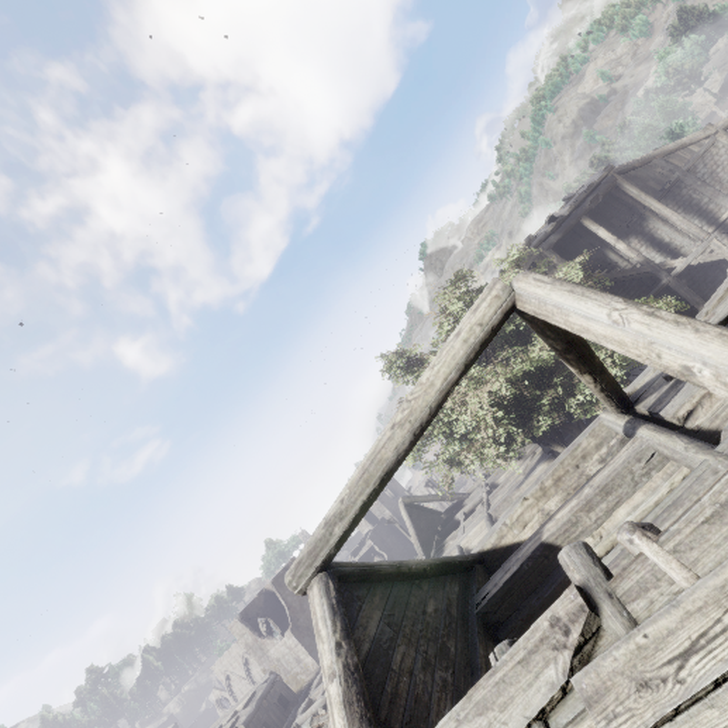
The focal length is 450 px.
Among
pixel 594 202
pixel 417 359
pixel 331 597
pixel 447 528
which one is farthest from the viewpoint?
pixel 447 528

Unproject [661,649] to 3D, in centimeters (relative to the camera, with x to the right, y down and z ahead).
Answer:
(172, 165, 272)

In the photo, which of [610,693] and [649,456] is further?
[649,456]

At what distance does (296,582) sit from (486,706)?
366 cm

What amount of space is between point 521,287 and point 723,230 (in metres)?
23.7

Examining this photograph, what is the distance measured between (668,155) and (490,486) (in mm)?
21053

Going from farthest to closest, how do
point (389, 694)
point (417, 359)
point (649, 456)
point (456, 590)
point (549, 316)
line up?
point (417, 359) > point (456, 590) > point (649, 456) > point (389, 694) > point (549, 316)

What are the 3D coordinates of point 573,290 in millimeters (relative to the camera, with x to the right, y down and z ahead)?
(2108, -743, 4545)

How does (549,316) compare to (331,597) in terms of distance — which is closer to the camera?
(549,316)

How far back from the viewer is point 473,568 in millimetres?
9649

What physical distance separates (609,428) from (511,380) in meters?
6.78

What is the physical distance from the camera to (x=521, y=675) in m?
3.25

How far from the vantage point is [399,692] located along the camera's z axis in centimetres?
542

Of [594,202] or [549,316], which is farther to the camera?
[594,202]

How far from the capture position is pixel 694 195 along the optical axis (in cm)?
2236

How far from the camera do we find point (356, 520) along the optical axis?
6.21 metres

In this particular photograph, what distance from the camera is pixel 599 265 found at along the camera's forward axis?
21.9m

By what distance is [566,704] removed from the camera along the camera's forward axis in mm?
3067

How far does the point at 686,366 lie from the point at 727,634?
167 cm

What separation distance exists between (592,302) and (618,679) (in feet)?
9.57

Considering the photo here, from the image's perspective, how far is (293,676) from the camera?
4077cm

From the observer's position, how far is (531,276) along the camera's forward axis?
5205 millimetres

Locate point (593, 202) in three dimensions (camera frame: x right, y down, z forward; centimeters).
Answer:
(1109, -785, 2169)
